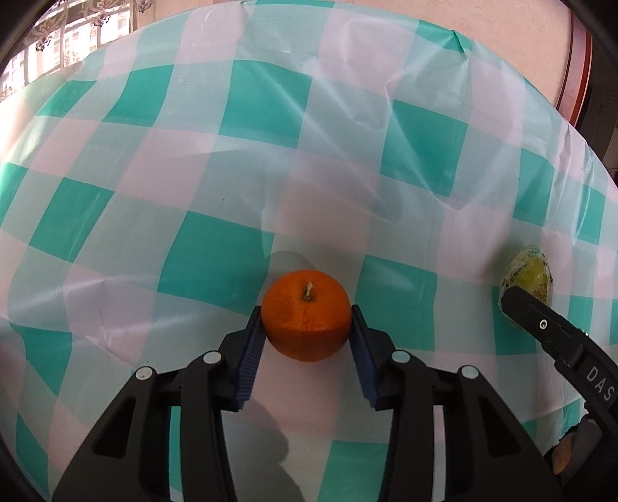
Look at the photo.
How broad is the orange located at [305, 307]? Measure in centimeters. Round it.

I'd say 4 cm.

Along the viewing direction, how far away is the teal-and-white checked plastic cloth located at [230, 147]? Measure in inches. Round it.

The teal-and-white checked plastic cloth located at [230, 147] sits about 6 in away.

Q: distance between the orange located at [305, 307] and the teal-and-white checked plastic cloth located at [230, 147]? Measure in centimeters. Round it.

Somewhere around 11 cm.

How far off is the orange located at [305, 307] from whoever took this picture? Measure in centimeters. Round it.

The orange located at [305, 307] sits about 10 cm away.

